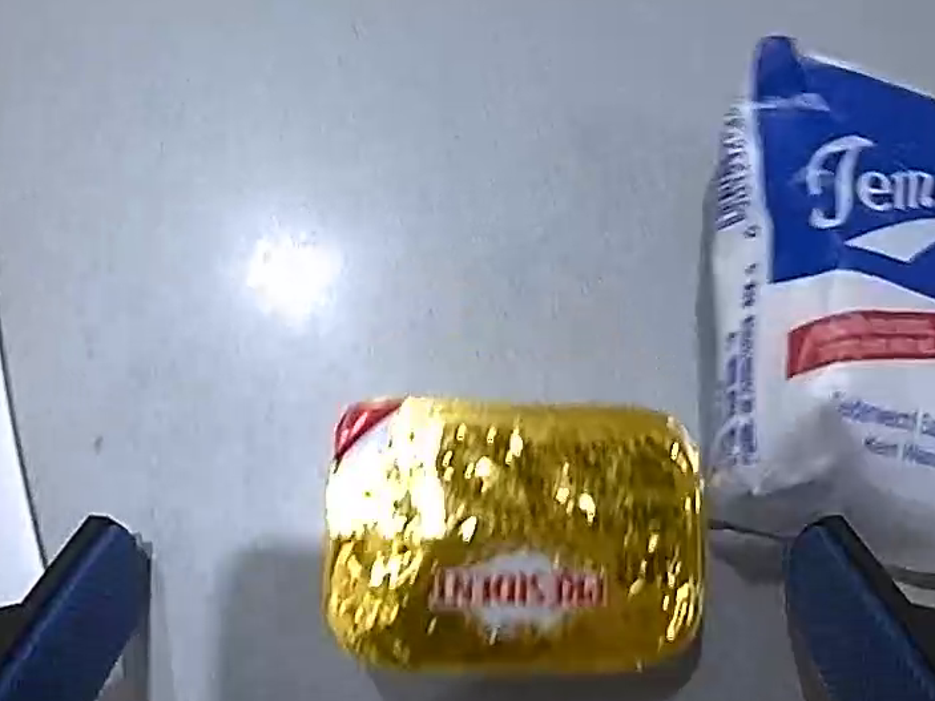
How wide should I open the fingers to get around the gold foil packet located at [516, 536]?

0.049 meters

